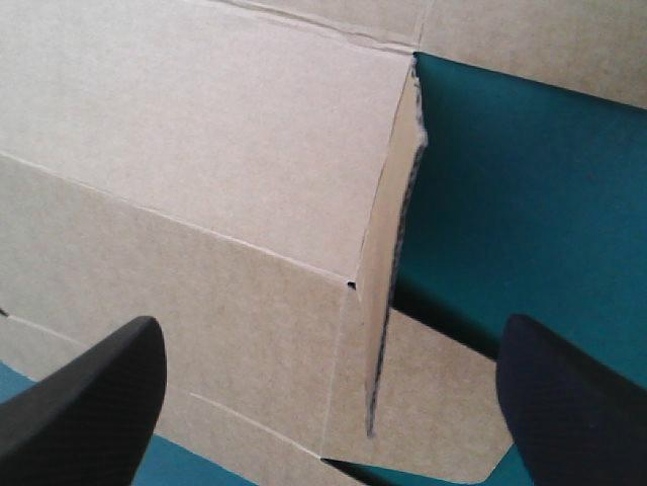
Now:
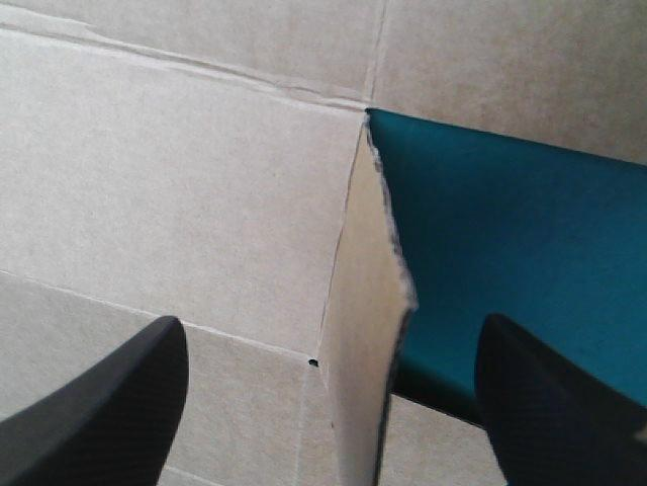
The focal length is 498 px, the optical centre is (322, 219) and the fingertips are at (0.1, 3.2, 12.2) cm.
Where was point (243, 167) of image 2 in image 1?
[307, 104]
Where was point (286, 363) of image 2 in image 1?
[328, 286]
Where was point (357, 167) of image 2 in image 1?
[402, 102]
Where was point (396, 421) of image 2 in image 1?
[422, 352]
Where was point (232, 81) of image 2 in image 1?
[305, 28]
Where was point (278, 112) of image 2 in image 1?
[340, 55]
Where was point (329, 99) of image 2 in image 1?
[383, 44]
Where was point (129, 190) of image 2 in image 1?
[213, 123]
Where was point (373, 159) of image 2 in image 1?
[413, 82]
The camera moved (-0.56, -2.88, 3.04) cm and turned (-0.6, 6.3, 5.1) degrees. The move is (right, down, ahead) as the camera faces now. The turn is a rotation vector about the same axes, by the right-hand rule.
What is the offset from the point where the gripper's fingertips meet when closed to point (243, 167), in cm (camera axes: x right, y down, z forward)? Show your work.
Same point in image 1: (307, 104)
Lens distortion: small
Without the rotation = (307, 104) rotated by (0.6, -6.3, -5.1) degrees = (241, 102)
Shift in y = 102 - 167 = -65 px
Pixels from centre = 102 - 219 = -117 px
Depth = (focal length * move down - pixels from centre * move ahead) / shift = (498 * (-2.88) - (-117) * 3.04) / (-65) = (-1434.24 - (-355.68)) / (-65) = -1078.56 / (-65) = 16.6 cm
Right of the camera = (x - centre x) * depth / focal length = (243 - 322) * 16.6 / 498 = -2.6 cm
Down from the camera = (y - centre y) * depth / focal length = (167 - 219) * 16.6 / 498 = -1.7 cm
From the fingertips = (right, down, depth) - fingertips = (-2.6, -1.7, 16.6) - (0.1, 3.2, 12.2) = (-2.7, -4.9, 4.4) cm
Is that point where the fingertips would close? no
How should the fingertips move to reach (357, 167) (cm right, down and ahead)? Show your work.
Same point in image 1: (402, 102)
Lens distortion: small
Without the rotation = (402, 102) rotated by (0.6, -6.3, -5.1) degrees = (336, 94)
Shift in y = 94 - 167 = -73 px
Pixels from centre = 94 - 219 = -125 px
Depth = (focal length * move down - pixels from centre * move ahead) / shift = (498 * (-2.88) - (-125) * 3.04) / (-73) = (-1434.24 - (-380)) / (-73) = -1054.24 / (-73) = 14.4 cm
Right of the camera = (x - centre x) * depth / focal length = (357 - 322) * 14.4 / 498 = 1.0 cm
Down from the camera = (y - centre y) * depth / focal length = (167 - 219) * 14.4 / 498 = -1.5 cm
From the fingertips = (right, down, depth) - fingertips = (1.0, -1.5, 14.4) - (0.1, 3.2, 12.2) = (0.9, -4.7, 2.2) cm
Is that point where the fingertips would close? no
